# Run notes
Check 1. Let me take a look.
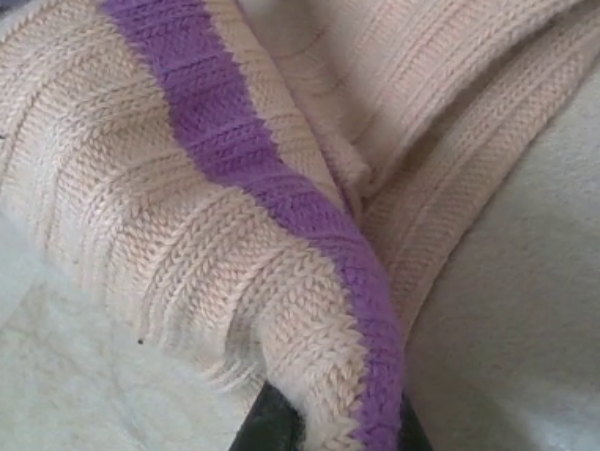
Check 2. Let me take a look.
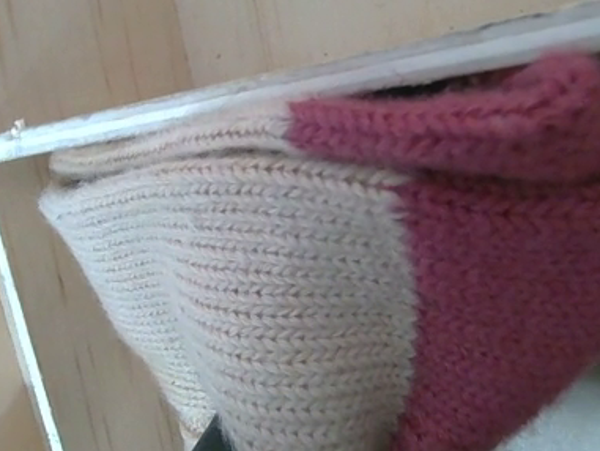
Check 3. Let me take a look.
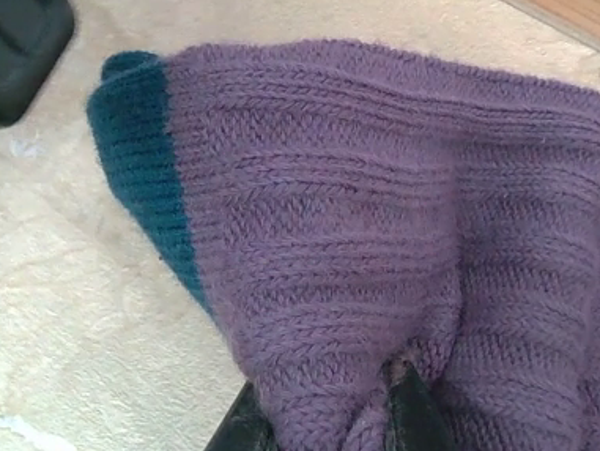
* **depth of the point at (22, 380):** 123 mm
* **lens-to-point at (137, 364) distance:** 123 mm
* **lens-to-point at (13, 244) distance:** 138 mm
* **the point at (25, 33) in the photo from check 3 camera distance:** 82 mm
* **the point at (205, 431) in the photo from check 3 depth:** 116 mm
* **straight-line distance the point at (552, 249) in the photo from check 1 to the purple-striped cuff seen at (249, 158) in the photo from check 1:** 47 mm
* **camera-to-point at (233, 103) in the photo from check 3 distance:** 80 mm
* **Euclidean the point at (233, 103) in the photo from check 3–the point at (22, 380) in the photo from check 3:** 77 mm
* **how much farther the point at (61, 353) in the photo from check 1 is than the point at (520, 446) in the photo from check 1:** 97 mm
